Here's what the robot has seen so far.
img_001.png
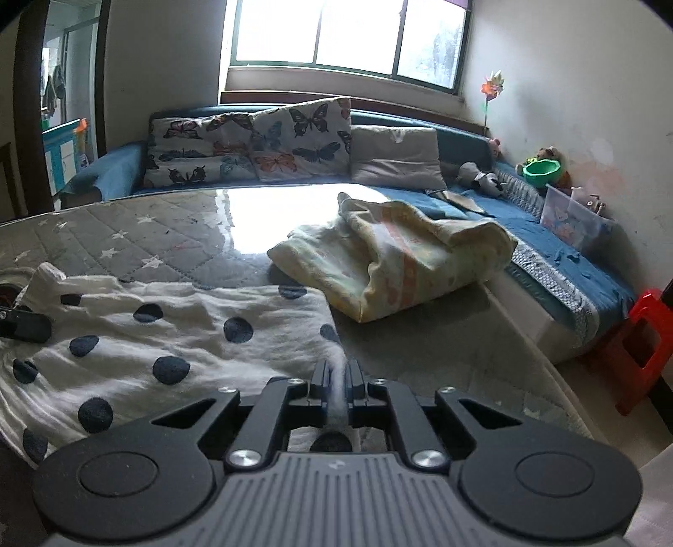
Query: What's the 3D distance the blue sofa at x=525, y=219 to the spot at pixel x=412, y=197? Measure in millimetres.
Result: 673 mm
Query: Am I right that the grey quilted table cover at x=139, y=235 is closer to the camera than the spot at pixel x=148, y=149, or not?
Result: Yes
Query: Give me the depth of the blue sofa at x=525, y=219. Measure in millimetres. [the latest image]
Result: 1466 mm
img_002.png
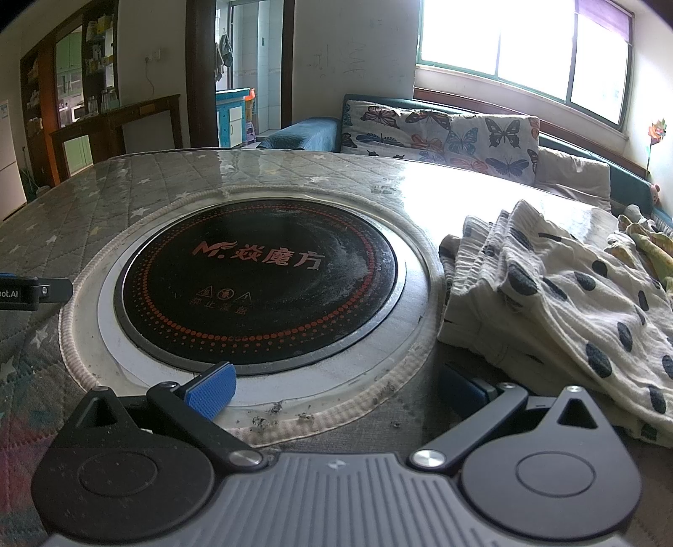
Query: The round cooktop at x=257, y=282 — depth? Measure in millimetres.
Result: 216 mm
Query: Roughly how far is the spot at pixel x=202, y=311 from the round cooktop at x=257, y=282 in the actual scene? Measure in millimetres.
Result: 45 mm
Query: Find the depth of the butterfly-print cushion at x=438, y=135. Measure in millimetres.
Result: 1447 mm
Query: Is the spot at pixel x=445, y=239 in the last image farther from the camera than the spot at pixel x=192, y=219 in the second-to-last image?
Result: No
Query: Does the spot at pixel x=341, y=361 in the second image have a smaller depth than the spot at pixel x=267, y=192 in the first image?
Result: Yes
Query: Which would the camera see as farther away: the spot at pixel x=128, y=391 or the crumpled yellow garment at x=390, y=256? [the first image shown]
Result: The crumpled yellow garment at x=390, y=256
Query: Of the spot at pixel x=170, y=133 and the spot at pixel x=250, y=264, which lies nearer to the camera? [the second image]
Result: The spot at pixel x=250, y=264
